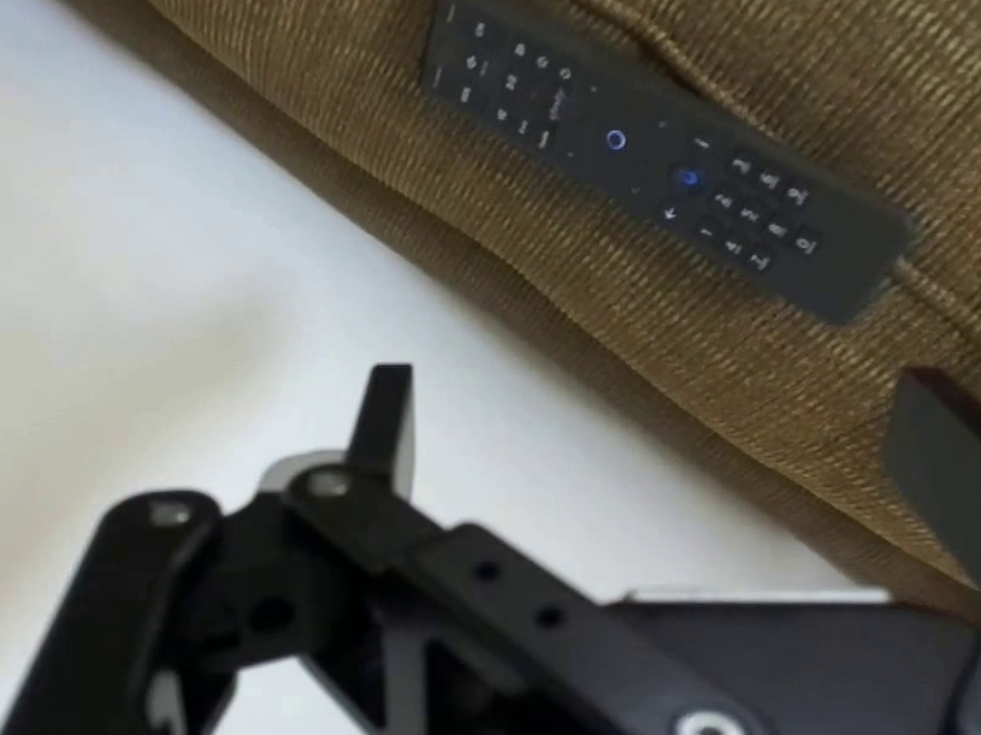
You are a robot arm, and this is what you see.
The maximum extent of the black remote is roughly 177 millimetres.
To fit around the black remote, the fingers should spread 48 millimetres.
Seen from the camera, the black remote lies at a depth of 298 millimetres.
